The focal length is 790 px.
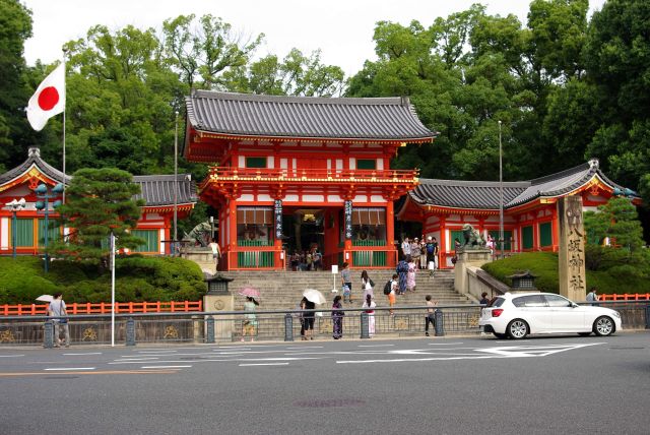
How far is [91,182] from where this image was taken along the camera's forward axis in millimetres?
29859

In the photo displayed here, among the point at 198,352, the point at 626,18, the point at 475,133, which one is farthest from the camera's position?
the point at 475,133

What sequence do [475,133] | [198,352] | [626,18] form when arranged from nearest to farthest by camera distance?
[198,352] → [626,18] → [475,133]

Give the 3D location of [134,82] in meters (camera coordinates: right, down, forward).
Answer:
(-13.61, -9.62, 56.62)

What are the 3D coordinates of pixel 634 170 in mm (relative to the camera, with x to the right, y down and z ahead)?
(15964, -2438, 40906)

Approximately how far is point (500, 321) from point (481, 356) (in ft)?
20.0

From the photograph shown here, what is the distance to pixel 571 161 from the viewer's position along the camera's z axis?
164 ft

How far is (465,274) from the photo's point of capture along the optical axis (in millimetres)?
34188

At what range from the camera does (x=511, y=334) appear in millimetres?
22281

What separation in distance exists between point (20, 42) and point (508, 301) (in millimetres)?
40944

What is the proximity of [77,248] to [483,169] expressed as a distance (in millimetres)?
30273

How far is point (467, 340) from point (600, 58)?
25.9 metres

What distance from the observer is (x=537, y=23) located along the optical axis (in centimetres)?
5428

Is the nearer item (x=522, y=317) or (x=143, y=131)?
(x=522, y=317)

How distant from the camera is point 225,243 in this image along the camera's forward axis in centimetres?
4259

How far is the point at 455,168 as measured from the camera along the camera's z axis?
52.1m

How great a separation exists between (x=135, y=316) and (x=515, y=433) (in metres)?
18.1

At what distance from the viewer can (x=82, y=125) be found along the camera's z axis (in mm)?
56781

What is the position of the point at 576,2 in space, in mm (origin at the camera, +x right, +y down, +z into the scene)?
(16941, -14477, 53406)

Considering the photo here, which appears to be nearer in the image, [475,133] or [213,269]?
[213,269]

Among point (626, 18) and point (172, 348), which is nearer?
point (172, 348)

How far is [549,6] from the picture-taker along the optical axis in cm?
5409

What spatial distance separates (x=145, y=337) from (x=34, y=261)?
894 cm
